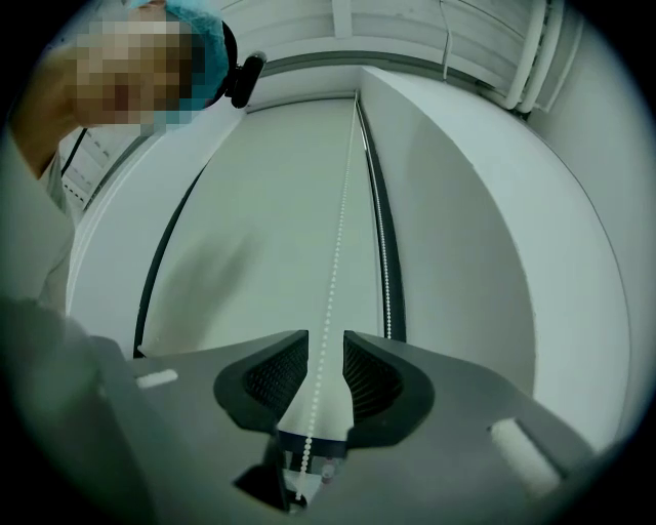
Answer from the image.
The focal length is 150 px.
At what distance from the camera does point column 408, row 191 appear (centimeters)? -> 24.5 centimeters
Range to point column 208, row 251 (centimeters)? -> 35.3 centimeters
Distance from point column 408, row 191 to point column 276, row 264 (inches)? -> 11.7 inches
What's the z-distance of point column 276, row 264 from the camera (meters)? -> 0.323 meters
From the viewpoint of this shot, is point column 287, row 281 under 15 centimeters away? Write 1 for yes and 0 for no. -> 0
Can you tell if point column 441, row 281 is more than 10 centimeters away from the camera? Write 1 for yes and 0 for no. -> 1
